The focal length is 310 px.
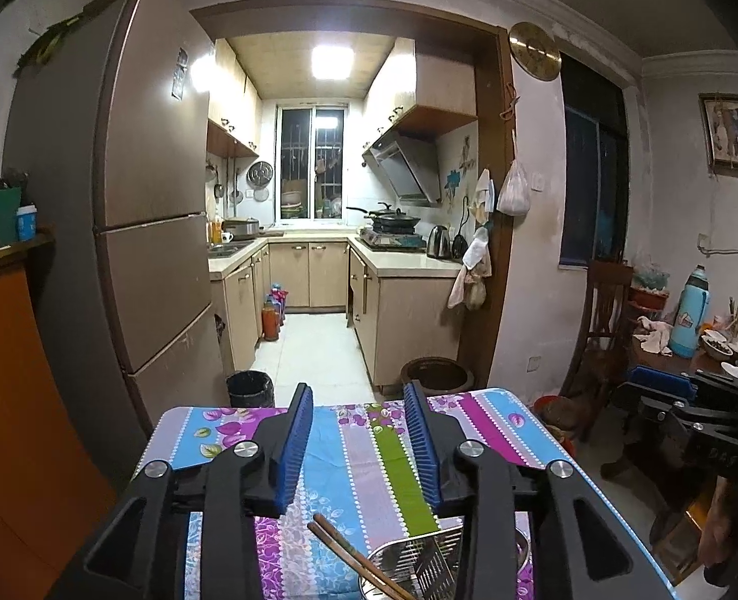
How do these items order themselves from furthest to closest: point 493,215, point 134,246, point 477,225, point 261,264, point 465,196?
point 261,264 → point 465,196 → point 477,225 → point 493,215 → point 134,246

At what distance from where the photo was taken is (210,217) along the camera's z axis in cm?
248.6

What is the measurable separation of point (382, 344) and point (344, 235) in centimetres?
159.0

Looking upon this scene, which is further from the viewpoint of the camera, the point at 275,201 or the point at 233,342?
the point at 275,201

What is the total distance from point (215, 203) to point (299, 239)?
0.907 meters

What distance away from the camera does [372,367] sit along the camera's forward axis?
6.113 ft

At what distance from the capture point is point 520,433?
0.521 m

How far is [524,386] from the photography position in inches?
65.27

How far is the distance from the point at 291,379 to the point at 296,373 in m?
0.086

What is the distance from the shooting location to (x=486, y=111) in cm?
130.9

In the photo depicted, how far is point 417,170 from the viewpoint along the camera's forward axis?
203.7cm

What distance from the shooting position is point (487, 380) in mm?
1570

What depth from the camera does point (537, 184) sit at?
1.285 metres

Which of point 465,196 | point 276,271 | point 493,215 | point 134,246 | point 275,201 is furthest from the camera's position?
point 275,201

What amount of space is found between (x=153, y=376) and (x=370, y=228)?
2109 millimetres

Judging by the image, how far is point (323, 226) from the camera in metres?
3.336

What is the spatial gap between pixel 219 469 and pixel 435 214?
228.0cm

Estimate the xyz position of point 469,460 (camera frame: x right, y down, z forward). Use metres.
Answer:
(0.027, 0.041, 0.070)

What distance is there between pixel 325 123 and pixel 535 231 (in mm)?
2717

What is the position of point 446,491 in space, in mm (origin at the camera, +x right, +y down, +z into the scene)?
(20, 47, 65)

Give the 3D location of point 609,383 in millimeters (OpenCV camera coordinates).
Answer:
(1311, 437, 1273)

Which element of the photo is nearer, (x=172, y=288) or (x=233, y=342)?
(x=172, y=288)

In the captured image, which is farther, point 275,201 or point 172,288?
point 275,201
